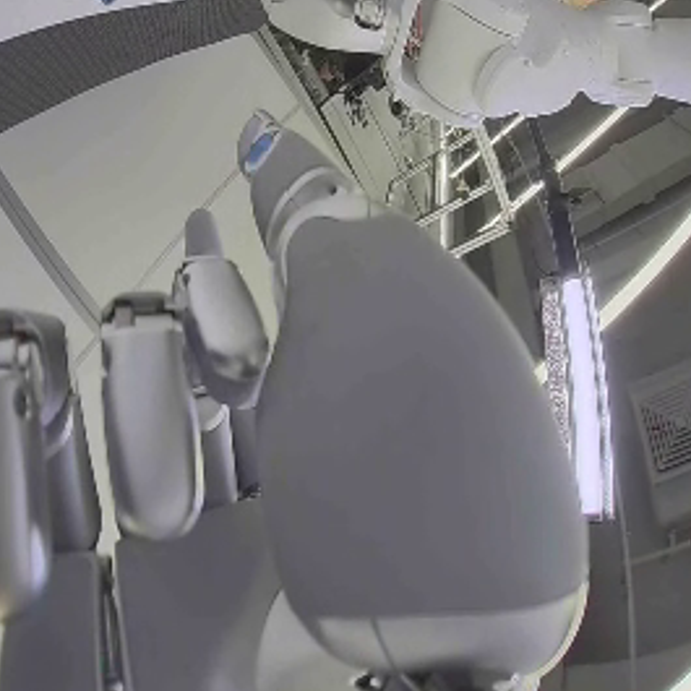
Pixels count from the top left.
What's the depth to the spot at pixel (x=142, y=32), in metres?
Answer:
0.309 m
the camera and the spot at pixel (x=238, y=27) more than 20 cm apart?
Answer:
Yep
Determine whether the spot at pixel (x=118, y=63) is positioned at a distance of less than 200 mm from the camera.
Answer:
Nope
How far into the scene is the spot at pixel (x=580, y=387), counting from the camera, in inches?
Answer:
23.4 in
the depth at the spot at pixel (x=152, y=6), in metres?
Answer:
0.278 m
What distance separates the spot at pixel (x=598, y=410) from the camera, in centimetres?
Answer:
57.3 cm
